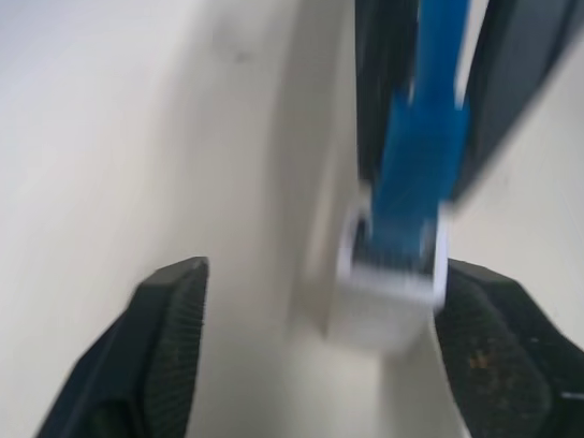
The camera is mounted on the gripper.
Question: Guess how far pixel [227, 101] is from the lens. Roughly is fine.
Answer: ~6 inches

Question: What is the distance between the camera and the white coupler at pixel [389, 285]? Roughly is fine.
Answer: ~3 inches

Question: Please tell me the depth of pixel [293, 85] as seen from the camera. Roughly is fine.
Answer: ~6 inches

Question: Please report the distance between the lens and pixel [159, 215]. Roughly is fine.
Answer: ~5 inches

Question: Depth of pixel [161, 205] minus depth of pixel [429, 214]? Roughly is fine.
Answer: ~2 inches

Question: closer to camera: pixel [359, 278] or pixel [228, 178]?
Answer: pixel [359, 278]

Question: Estimate the true distance between pixel [228, 178] and the white coupler at pixel [389, 285]. Roughly is fine.
Answer: ~3 inches

